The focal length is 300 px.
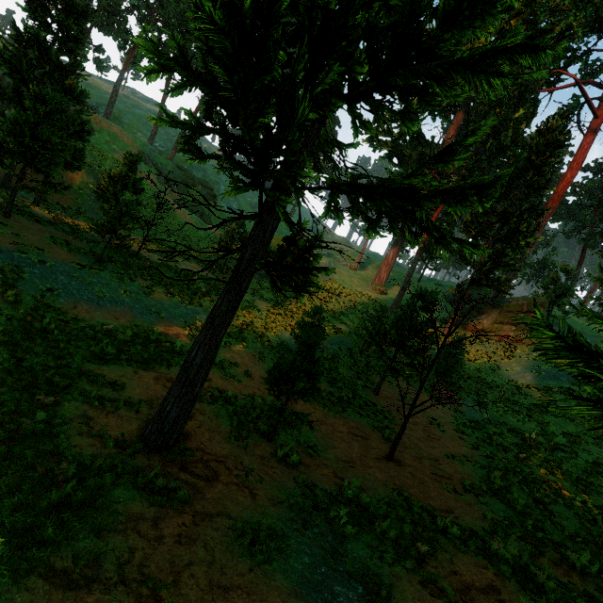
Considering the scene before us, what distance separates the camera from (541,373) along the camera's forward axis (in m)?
23.6

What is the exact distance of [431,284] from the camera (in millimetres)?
58125

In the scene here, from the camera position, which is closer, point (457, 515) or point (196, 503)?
point (196, 503)

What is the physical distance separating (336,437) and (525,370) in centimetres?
2249

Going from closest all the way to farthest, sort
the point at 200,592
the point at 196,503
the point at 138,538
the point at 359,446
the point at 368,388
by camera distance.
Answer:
the point at 200,592 < the point at 138,538 < the point at 196,503 < the point at 359,446 < the point at 368,388

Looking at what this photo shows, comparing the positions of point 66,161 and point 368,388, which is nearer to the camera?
point 368,388

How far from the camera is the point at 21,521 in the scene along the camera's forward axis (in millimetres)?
3758

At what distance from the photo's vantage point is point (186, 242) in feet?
103

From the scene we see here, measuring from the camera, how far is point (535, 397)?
2094 cm

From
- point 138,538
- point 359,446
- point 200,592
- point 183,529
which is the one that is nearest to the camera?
point 200,592

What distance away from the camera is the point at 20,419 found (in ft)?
17.5

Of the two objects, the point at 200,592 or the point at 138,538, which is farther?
the point at 138,538

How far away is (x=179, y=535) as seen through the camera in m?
4.55

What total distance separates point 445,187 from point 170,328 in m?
13.0

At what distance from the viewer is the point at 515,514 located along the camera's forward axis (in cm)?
923

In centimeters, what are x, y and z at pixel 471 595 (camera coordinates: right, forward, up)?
(303, 536, -524)

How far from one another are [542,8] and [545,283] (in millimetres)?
28416

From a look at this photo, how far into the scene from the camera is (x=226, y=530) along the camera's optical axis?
16.5 ft

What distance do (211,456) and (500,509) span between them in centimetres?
909

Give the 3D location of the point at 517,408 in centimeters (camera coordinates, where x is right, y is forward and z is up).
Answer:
(1308, 1823, -647)

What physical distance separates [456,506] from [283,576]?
6889 millimetres

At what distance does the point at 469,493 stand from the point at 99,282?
55.2ft

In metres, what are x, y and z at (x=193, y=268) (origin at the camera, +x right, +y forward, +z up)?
(-9.52, 26.61, 2.95)
